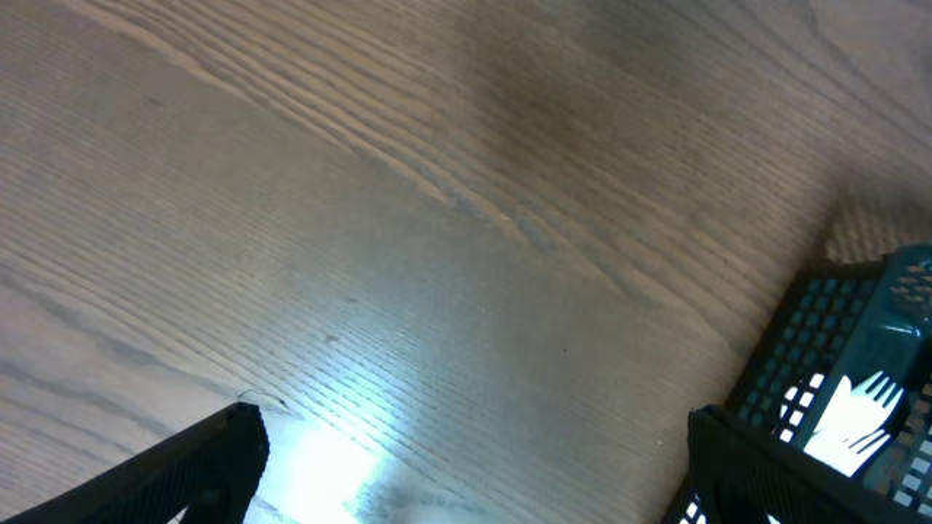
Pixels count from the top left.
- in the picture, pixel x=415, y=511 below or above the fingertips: below
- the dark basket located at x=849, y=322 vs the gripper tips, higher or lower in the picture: higher
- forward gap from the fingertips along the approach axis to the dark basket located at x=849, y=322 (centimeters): 15.5
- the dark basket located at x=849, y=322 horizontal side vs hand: right
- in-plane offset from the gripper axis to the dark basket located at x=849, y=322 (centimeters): 21.7 right, 7.6 down
